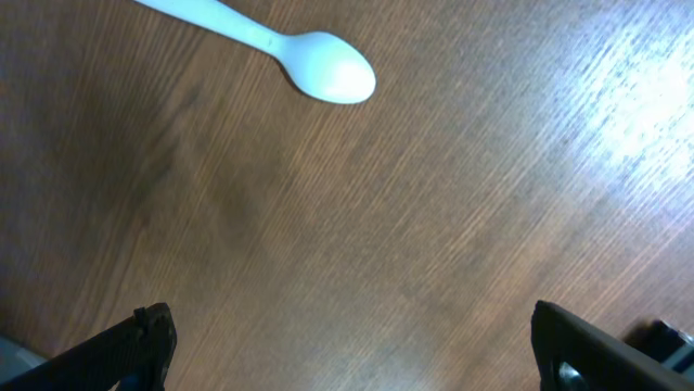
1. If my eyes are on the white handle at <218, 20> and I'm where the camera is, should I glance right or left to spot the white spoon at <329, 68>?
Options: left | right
right
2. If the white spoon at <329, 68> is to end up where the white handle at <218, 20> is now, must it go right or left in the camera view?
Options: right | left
left
